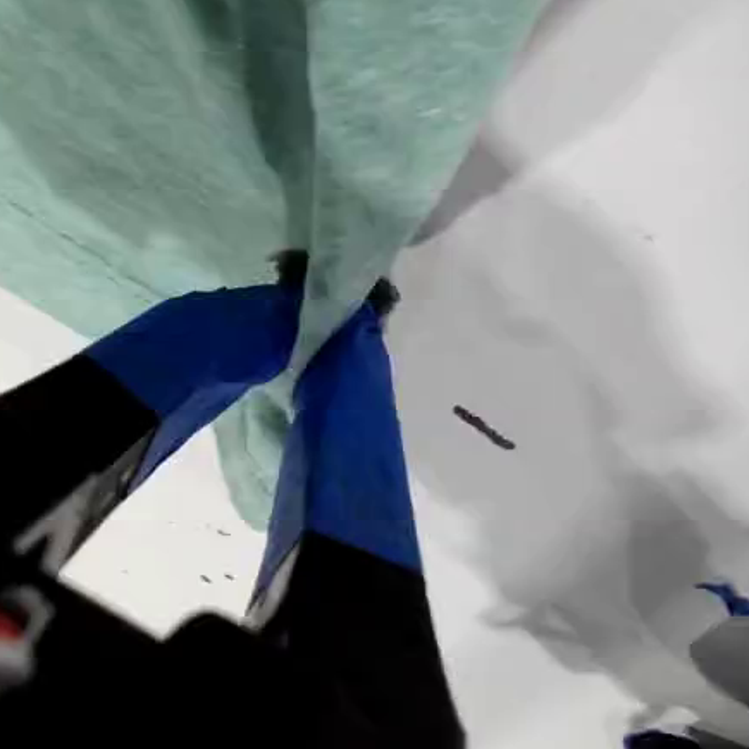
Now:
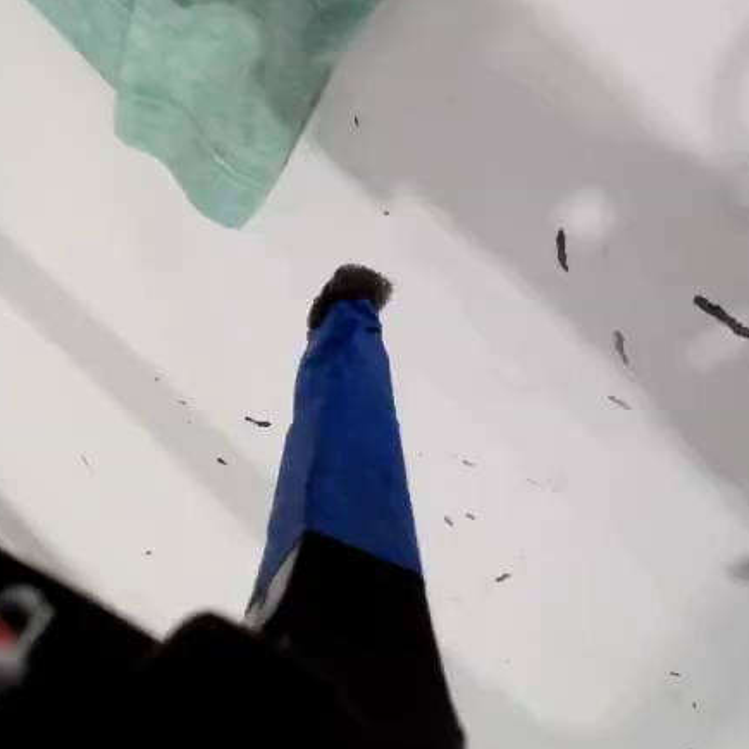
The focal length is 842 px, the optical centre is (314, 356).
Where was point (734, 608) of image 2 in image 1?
[491, 650]
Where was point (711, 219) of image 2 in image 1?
[469, 340]
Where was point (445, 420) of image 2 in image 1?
[195, 494]
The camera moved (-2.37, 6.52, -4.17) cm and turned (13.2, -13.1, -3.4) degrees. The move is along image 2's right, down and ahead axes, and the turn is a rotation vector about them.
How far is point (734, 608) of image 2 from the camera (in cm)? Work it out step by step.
Same point in image 1: (491, 650)
Lens distortion: small
With the camera's turn undone = (491, 650) rotated by (-13.2, 13.1, 3.4) degrees = (716, 949)
Parallax in y = 949 - 608 = 341 px
Pixels from centre = 949 - 356 = 593 px
Depth = (focal length * move down - pixels from centre * move ahead) / parallax = (842 * 6.52 - 593 * (-4.17)) / 341 = (5489.84 - (-2472.81)) / 341 = 7962.65 / 341 = 23.4 cm
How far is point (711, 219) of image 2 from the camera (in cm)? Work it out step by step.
Same point in image 1: (469, 340)
Lens distortion: small
With the camera's turn undone = (469, 340) rotated by (-13.2, 13.1, 3.4) degrees = (683, 560)
Parallax in y = 560 - 219 = 341 px
Pixels from centre = 560 - 356 = 204 px
Depth = (focal length * move down - pixels from centre * move ahead) / parallax = (842 * 6.52 - 204 * (-4.17)) / 341 = (5489.84 - (-850.68)) / 341 = 6340.52 / 341 = 18.6 cm
